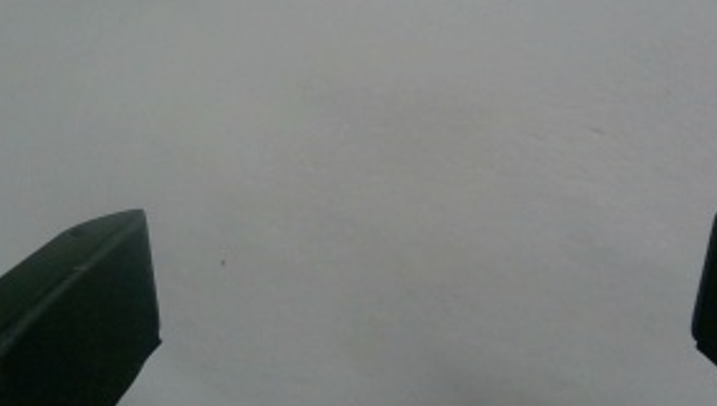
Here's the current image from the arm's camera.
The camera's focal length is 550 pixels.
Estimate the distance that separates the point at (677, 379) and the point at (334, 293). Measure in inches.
4 in

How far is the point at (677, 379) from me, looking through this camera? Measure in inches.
6 in

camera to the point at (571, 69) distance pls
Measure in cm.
20 cm

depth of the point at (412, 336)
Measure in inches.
6 in

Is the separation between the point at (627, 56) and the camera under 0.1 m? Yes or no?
no

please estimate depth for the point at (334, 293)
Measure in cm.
16 cm

